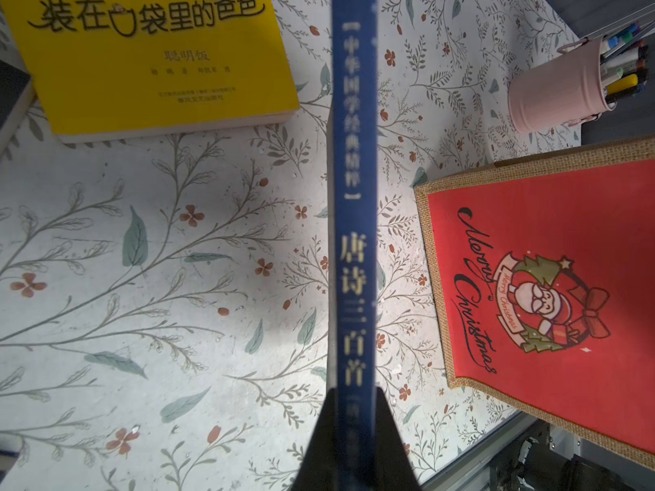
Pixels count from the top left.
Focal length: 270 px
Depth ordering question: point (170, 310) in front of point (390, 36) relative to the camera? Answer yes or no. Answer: Yes
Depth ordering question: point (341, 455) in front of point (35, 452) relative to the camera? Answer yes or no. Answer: Yes
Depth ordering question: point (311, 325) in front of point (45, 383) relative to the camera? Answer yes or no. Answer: No
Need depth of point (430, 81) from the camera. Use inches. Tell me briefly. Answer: Its depth is about 12.9in.
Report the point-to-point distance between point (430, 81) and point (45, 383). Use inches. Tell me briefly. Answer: That's roughly 16.4in.
